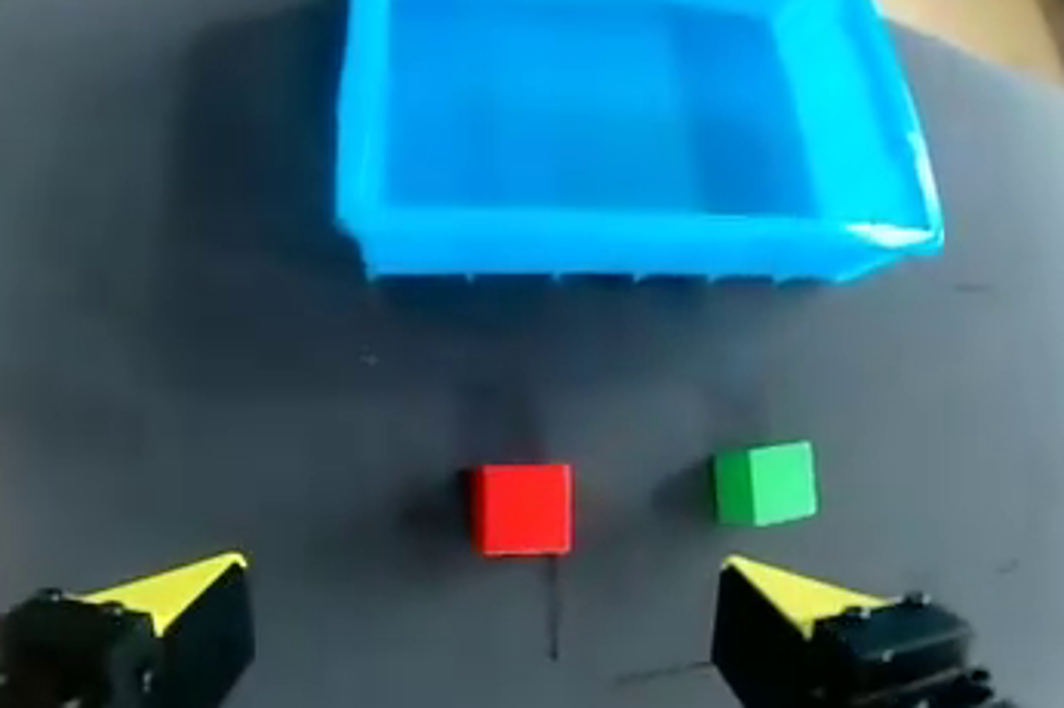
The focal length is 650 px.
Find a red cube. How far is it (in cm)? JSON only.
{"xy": [524, 515], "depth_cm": 20.9}
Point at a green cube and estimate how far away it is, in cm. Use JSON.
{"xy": [764, 484], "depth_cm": 21.9}
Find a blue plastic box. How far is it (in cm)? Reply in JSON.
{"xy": [613, 78], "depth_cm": 27.8}
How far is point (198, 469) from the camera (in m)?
0.227
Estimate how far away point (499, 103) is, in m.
0.269
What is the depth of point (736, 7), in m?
0.291
